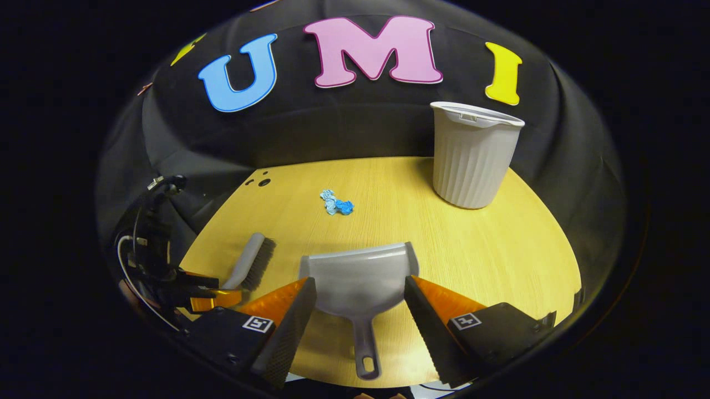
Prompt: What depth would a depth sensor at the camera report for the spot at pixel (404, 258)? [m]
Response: About 0.281m

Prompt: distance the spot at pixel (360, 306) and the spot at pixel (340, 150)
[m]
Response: About 0.540m

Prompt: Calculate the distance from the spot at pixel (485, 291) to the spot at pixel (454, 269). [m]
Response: About 0.079m

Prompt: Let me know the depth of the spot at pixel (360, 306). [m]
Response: About 0.220m

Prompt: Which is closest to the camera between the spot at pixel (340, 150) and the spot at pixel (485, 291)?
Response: The spot at pixel (485, 291)

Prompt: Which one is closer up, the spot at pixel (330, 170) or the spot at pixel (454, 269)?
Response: The spot at pixel (454, 269)

